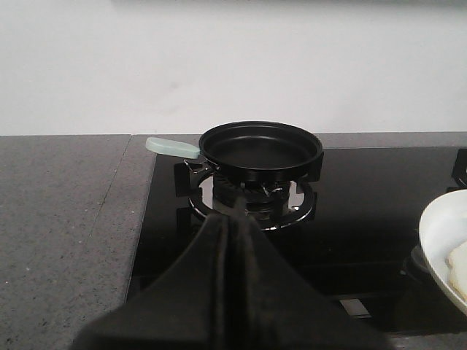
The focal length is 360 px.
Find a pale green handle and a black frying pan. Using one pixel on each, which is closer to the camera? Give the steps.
Pale green handle: at (161, 146), depth ≈ 39.3 cm
Black frying pan: at (261, 152), depth ≈ 53.1 cm
Comparison: 39.3 < 53.1
Closer: pale green handle
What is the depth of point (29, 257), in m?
0.397
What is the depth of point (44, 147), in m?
0.671
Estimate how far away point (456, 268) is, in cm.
32.7
